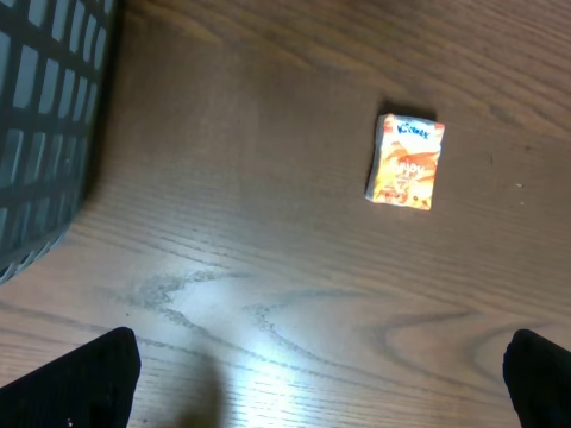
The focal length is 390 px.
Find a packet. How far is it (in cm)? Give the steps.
Pixel: (409, 136)
Endpoints: (397, 205), (412, 118)
Size in pixels = sqrt((412 - 397)^2 + (205 - 118)^2) = 88 px
True size ≈ 7.0 cm
Depth = focal length * true size / size in pixels = 390 * 7.0 / 88 = 31.0 cm
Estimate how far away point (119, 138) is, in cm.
30.4
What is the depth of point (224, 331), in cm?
33.5
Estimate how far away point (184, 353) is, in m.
0.332
